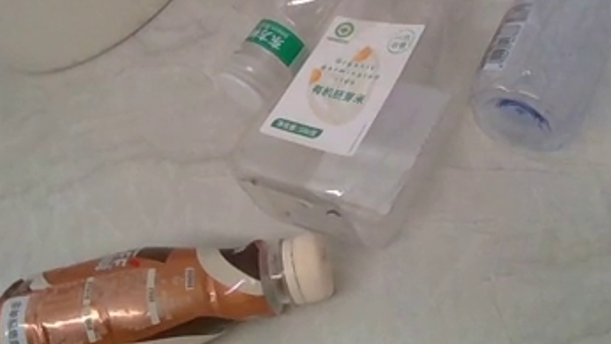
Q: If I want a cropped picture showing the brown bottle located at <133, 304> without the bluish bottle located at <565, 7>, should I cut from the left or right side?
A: Right.
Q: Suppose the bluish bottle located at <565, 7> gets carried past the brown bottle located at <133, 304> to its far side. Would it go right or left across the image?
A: Left.
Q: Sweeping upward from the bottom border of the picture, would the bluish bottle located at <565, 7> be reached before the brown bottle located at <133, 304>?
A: No.
